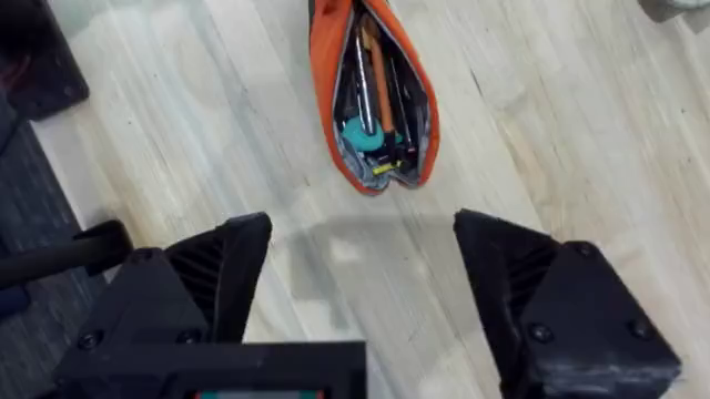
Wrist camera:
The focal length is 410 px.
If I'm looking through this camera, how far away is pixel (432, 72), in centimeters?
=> 43.5 cm.
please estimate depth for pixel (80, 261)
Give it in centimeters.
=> 38.0 cm.
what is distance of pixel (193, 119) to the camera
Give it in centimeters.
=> 43.1 cm.
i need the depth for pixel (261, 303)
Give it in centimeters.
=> 43.5 cm.
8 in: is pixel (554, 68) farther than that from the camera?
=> Yes.
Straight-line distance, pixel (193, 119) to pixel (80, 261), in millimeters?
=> 174 mm.
